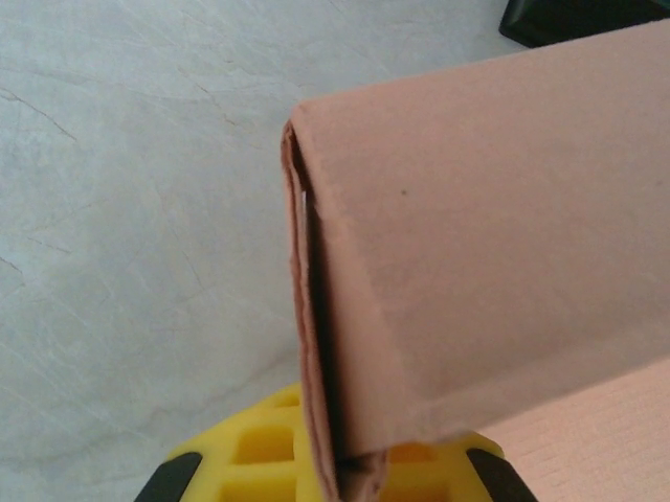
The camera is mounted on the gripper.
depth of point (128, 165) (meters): 0.163
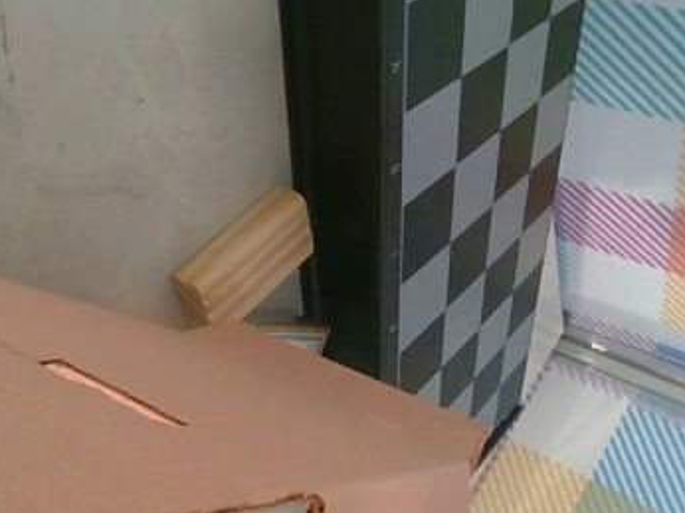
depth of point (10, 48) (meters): 0.200
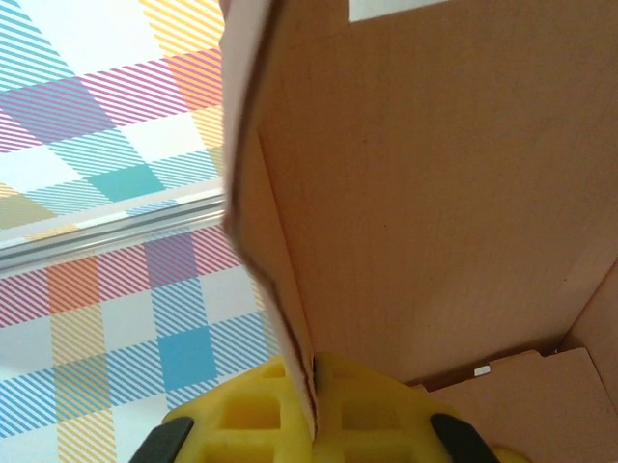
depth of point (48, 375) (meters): 0.622
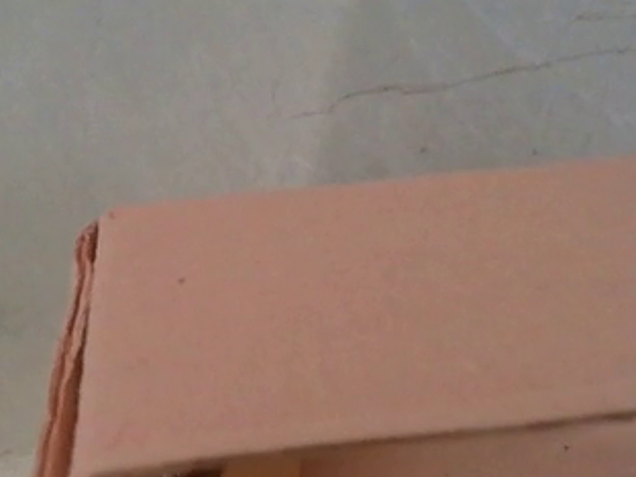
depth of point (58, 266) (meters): 0.118
